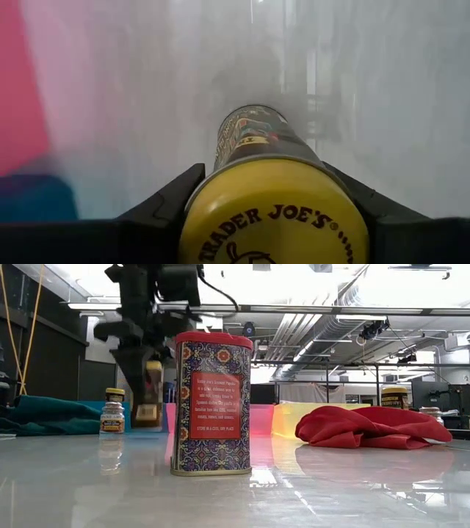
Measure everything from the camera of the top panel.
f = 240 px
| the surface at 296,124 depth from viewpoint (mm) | 178 |
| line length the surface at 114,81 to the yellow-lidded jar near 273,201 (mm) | 167 |
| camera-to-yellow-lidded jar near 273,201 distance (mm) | 59 |
